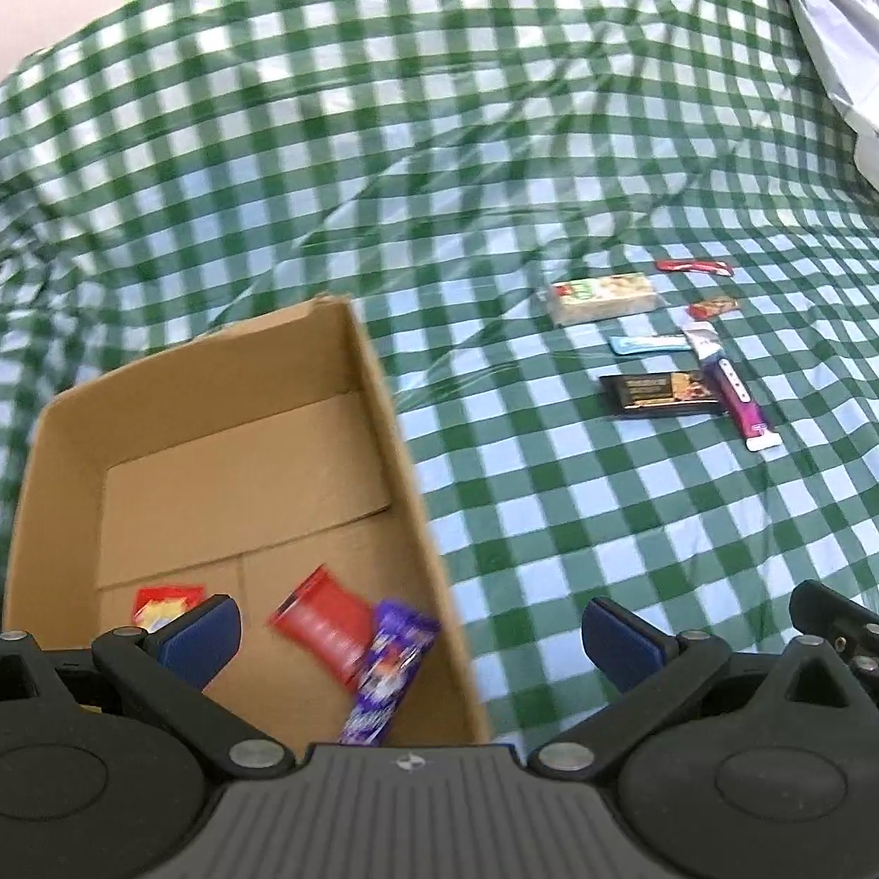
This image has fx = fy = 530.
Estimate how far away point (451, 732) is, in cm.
29.1
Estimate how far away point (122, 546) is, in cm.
39.8
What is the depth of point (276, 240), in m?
0.56
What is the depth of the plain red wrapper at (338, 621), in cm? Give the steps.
Real size ≈ 4.9 cm
Edge pixels: (312, 653), (359, 597)
Size in pixels = √((359 - 312)² + (653 - 597)²) = 73 px
Depth = focal length × real size / size in pixels = 530 × 4.9 / 73 = 35.6 cm
